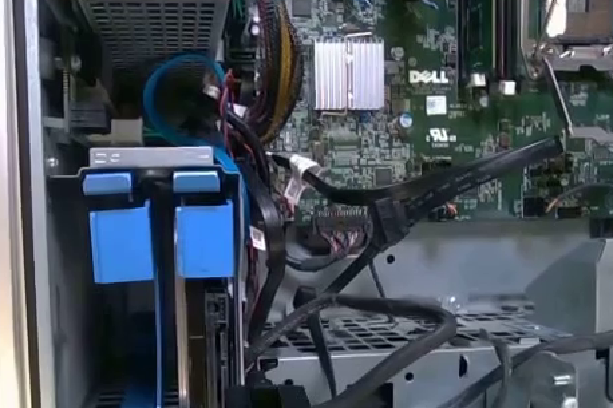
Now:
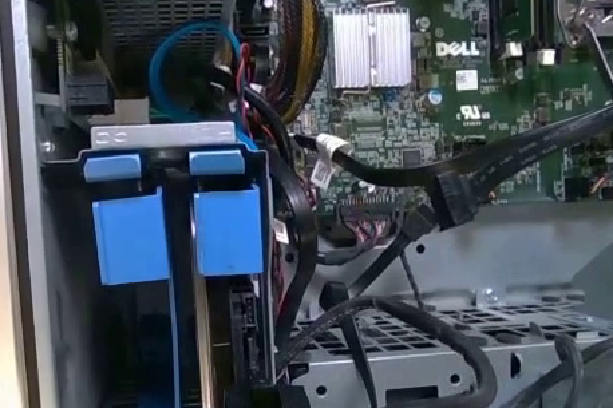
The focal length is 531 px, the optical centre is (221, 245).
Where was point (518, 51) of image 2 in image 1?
[482, 81]
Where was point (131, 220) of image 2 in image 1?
[123, 228]
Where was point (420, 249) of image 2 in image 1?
[390, 259]
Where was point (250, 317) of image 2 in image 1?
[222, 315]
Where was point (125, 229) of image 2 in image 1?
[117, 236]
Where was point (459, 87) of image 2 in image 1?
[429, 112]
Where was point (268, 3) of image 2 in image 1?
[255, 30]
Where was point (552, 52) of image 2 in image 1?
[512, 83]
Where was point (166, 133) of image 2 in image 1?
[154, 154]
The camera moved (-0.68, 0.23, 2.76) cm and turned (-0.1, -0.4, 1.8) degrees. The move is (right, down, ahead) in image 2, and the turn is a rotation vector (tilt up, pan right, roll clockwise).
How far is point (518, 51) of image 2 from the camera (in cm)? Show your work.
Match in image 1: (482, 81)
Lens distortion: small
With the camera's turn undone = (482, 81) rotated by (0.1, 0.4, -1.8) degrees = (481, 71)
Shift in x = 481 − 518 = -37 px
Pixels from centre = 481 − 221 = 260 px
Depth = (focal length × move right − pixels from centre × move ahead) / shift = (531 × (-0.68) − 260 × 2.76) / (-37) = (-361.08 − 717.6) / (-37) = -1078.68 / (-37) = 29.2 cm
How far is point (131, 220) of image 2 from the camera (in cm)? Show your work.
Match in image 1: (123, 228)
Lens distortion: small
With the camera's turn undone = (123, 228) rotated by (0.1, 0.4, -1.8) degrees = (126, 230)
Shift in y = 230 − 220 = 10 px
Pixels from centre = 230 − 245 = -15 px
Depth = (focal length × move down − pixels from centre × move ahead) / shift = (531 × 0.23 − (-15) × 2.76) / 10 = (122.13 − (-41.4)) / 10 = 163.53 / 10 = 16.4 cm
